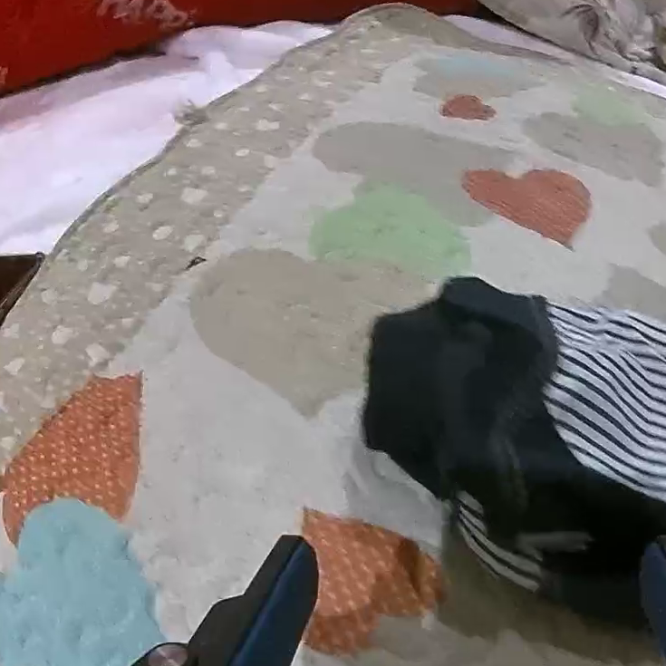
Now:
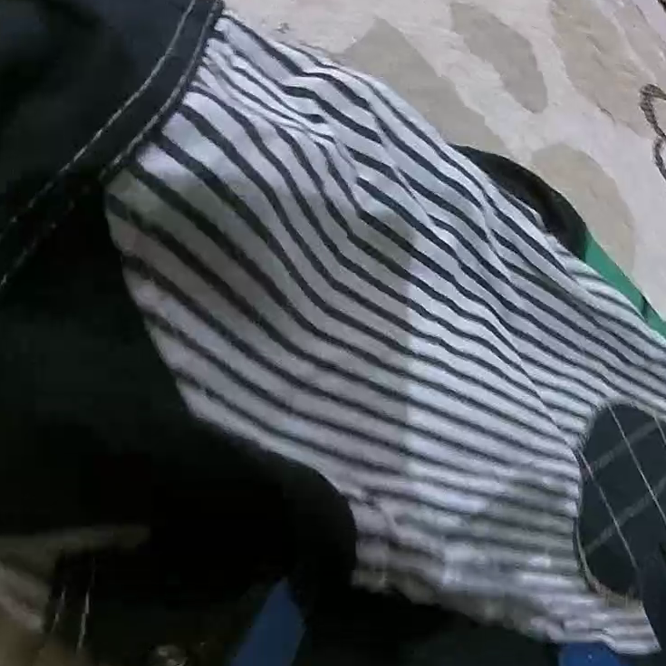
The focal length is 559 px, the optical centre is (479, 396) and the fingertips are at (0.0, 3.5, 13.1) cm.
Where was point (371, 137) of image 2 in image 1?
[641, 343]
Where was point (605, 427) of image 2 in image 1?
out of view
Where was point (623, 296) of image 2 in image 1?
out of view
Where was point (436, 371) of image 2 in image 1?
out of view
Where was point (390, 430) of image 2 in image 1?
out of view
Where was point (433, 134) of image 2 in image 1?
out of view
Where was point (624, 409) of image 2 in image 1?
out of view
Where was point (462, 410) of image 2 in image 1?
out of view
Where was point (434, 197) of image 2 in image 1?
out of view
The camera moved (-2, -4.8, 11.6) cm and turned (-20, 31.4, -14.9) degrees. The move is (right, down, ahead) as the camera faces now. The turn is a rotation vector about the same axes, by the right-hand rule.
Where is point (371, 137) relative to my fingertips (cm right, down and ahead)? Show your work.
Same point in image 1: (641, 343)
Lens distortion: too large to triangulate
Depth by eye ≈ 12.5 cm
Right of the camera ≈ -2.7 cm
Down from the camera ≈ -6.4 cm
From the fingertips = (right, down, depth) − fingertips = (-2.7, -6.4, 12.5) − (0.0, 3.5, 13.1) = (-2.7, -9.9, -0.6) cm
Between the fingers? no
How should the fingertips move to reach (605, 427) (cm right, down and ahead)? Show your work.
Same point in image 1: out of view, so can't triangulate
Depth by eye ≈ 21.0 cm
Right of the camera = (x − centre x) × depth / focal length = (605 − 479) × 21.0 / 559 = 4.7 cm
Down from the camera = (y − centre y) × depth / focal length = (427 − 396) × 21.0 / 559 = 1.2 cm
From the fingertips = (right, down, depth) − fingertips = (4.7, 1.2, 21.0) − (0.0, 3.5, 13.1) = (4.7, -2.3, 7.9) cm
Between the fingers? no
